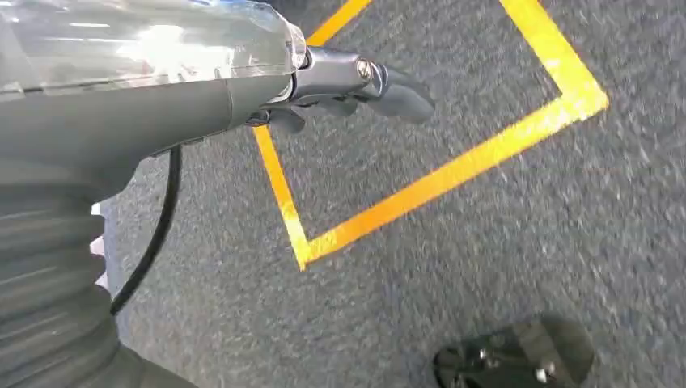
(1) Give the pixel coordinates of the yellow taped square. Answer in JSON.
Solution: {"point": [421, 186]}
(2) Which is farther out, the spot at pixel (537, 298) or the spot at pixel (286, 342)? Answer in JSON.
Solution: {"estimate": "spot at pixel (286, 342)"}
